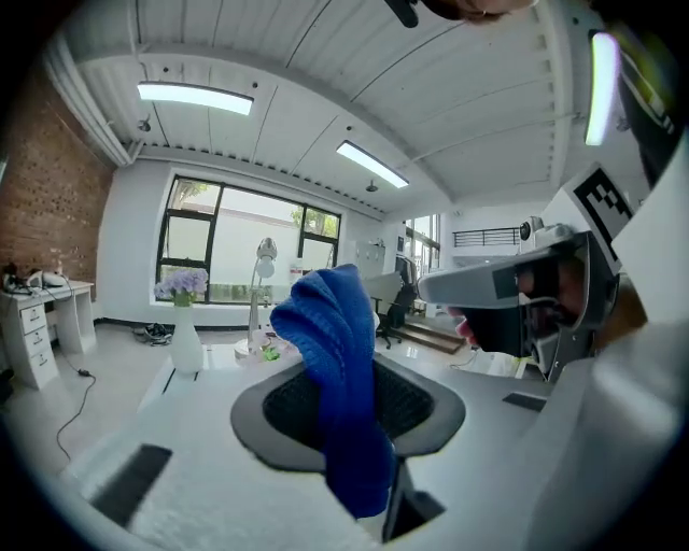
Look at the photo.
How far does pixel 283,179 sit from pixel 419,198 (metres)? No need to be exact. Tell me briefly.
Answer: roughly 2.6m
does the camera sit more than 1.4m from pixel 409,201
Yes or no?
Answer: yes
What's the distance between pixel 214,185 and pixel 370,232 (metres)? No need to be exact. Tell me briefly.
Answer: Just about 3.3m.
